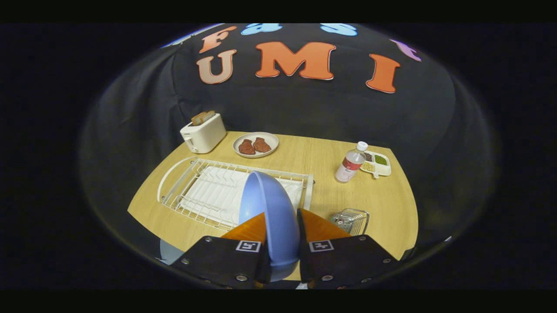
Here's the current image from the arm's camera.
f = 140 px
Q: How far is the wooden table @ column 322, row 161 from me, looking through this camera? Use cm.
A: Around 53.9 cm.
Q: how far away is the white toaster @ column 203, row 132 from the camera in this shot
Use cm.
A: Around 51.0 cm.
Q: Which is nearer to us in this shot, the surface at column 294, row 68 or the red label @ column 350, row 164?
A: The red label @ column 350, row 164.
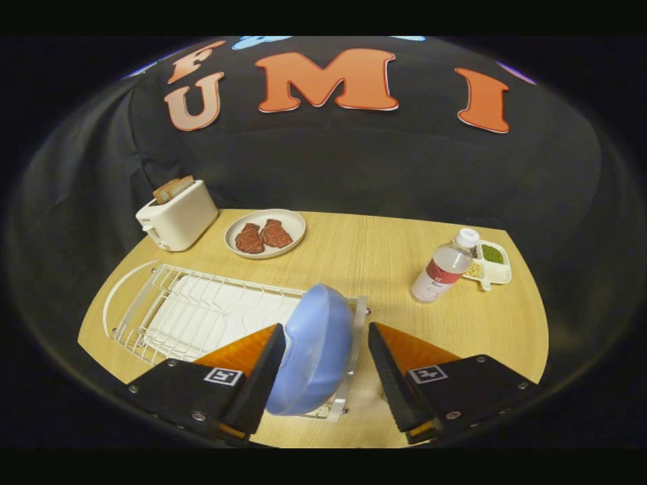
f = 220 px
Q: How far is the round cream plate @ column 265, row 233 from me, looking through this camera? Use cm.
A: Around 50.5 cm.
Q: how far away is the surface at column 339, row 94 from the camera in this shot
Use cm.
A: Around 37.8 cm.
Q: Which is nearer to us in this shot, the surface at column 424, row 162 or the white divided tray @ column 493, row 264?
A: The white divided tray @ column 493, row 264.
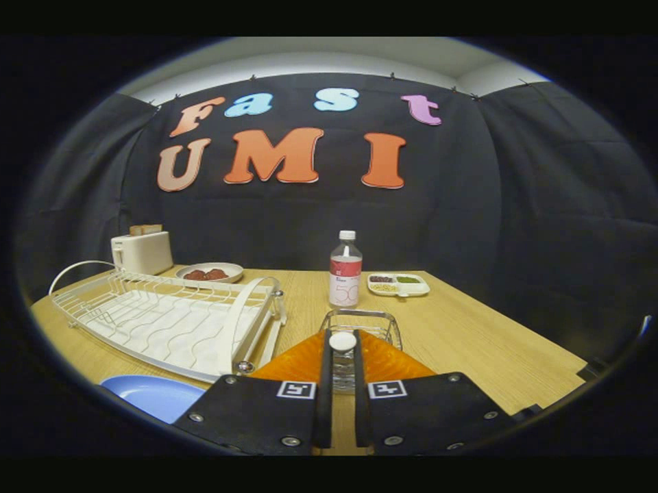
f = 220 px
Q: How far is the table @ column 473, row 329 from me, looking through this camera? Use cm.
A: Around 34.0 cm.
Q: how far away is the white-ended spoon @ column 343, row 342 from the camera in this shot
Use cm.
A: Around 12.2 cm.
Q: Which is nearer to us in this shot, the rack @ column 165, row 318 or the surface at column 445, row 216?
A: The rack @ column 165, row 318.
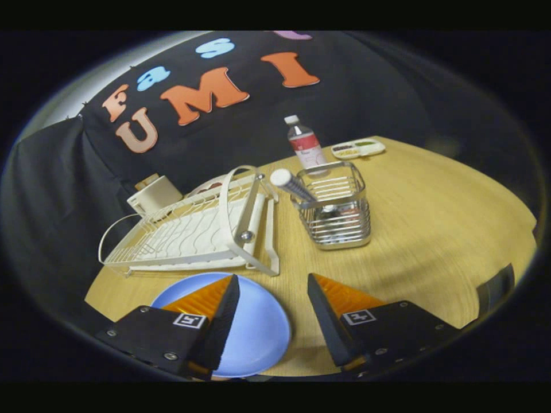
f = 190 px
Q: How far is the surface at column 392, row 316 from me, looking through this camera? Use cm.
A: Around 6.3 cm.
Q: how far away is the surface at column 222, row 120 from the camera in this shot
Use cm.
A: Around 65.4 cm.
Q: Which is nearer to us in this shot, the surface at column 123, row 225 or the surface at column 409, row 121?
A: The surface at column 409, row 121.
